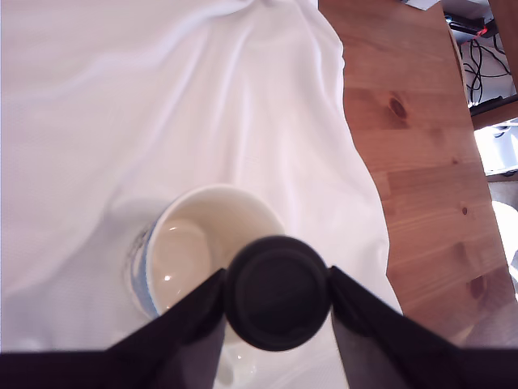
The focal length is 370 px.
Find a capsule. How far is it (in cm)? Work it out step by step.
Position in the image: (277, 291)
Opposite edges: (272, 236), (280, 351)
Span in the image = sqrt((280 - 272)^2 + (351 - 236)^2) = 115 px
True span ≈ 3.3 cm
Depth = focal length * true span / span in the image = 370 * 3.3 / 115 = 10.6 cm
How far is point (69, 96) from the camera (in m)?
0.264
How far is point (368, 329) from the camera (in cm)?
8.8
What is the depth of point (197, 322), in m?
0.094
